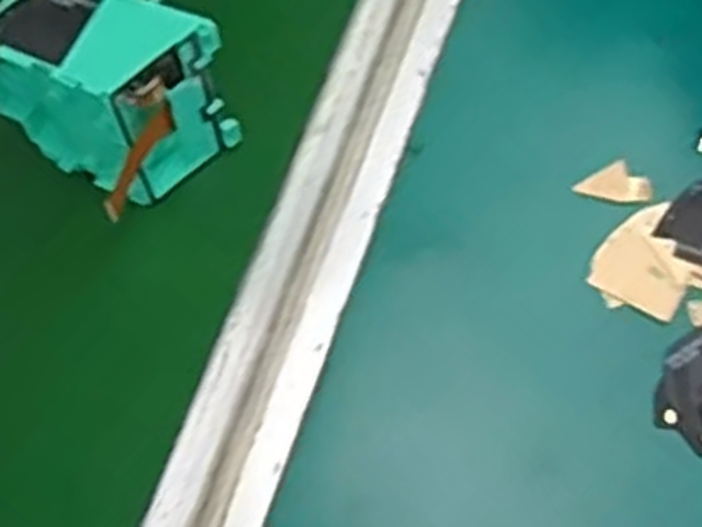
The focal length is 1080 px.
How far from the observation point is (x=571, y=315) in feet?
1.232

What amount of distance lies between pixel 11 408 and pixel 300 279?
0.142m

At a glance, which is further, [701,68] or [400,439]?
[701,68]

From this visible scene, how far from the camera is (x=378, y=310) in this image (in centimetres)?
37.9

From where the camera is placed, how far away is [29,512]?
42.4 centimetres

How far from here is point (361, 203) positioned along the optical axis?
1.301 feet

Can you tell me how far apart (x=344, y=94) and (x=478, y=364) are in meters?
0.120

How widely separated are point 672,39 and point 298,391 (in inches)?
7.72

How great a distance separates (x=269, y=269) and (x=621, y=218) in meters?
0.127

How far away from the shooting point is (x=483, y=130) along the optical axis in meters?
0.409

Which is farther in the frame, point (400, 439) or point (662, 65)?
point (662, 65)

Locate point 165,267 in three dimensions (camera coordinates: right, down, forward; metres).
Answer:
(-0.082, 0.002, 0.474)

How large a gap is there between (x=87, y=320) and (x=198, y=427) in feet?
0.373

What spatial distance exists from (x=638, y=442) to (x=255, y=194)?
0.213 metres

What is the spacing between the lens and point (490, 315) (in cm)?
37.6

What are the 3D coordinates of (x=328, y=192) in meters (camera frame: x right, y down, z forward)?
(-0.008, -0.025, 0.400)

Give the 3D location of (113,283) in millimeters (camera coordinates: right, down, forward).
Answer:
(-103, 9, 466)

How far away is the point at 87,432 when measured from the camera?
0.447m

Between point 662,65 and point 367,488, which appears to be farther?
point 662,65

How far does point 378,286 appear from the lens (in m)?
0.383

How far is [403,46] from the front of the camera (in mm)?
425
